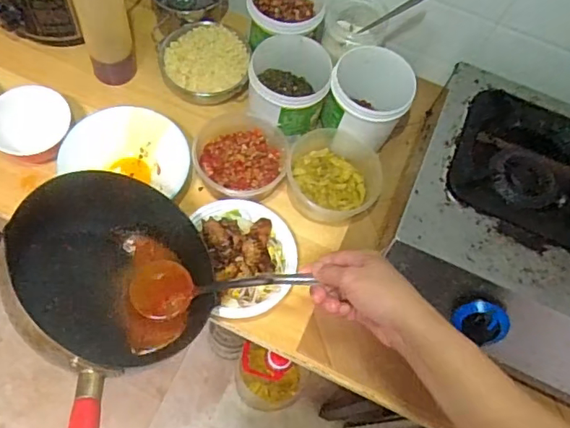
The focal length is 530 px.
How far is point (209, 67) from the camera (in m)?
0.81
